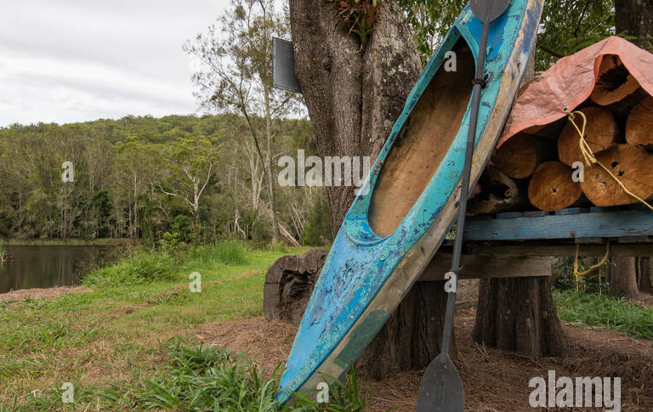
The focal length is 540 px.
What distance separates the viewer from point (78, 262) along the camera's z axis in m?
18.8

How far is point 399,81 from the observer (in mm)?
3675

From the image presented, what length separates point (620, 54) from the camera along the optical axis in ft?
7.82

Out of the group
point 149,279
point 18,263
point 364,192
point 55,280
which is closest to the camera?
point 364,192

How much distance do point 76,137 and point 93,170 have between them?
6669 millimetres

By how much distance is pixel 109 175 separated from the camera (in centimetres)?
3780

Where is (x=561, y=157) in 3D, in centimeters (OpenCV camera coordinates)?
(118, -24, 274)

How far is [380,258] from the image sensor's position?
2.68 metres

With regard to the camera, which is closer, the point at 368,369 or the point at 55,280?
the point at 368,369

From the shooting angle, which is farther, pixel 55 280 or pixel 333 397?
pixel 55 280

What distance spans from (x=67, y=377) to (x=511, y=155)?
3.10 metres

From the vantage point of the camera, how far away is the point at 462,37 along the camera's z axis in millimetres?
3300

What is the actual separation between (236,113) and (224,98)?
4.22 ft

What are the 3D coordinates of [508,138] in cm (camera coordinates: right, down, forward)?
(96, -35, 287)

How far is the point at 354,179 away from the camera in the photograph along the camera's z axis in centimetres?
368

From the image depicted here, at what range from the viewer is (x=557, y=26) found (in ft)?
23.2

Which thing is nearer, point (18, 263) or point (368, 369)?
point (368, 369)

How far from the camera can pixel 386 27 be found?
12.4 ft

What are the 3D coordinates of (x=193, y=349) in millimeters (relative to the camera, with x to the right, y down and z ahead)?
(-904, 974, 3675)

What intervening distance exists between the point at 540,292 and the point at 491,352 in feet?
1.96

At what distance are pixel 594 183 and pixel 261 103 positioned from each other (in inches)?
849

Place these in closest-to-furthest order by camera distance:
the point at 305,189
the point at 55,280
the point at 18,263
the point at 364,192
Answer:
1. the point at 364,192
2. the point at 55,280
3. the point at 18,263
4. the point at 305,189

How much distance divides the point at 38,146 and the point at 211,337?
4299 centimetres
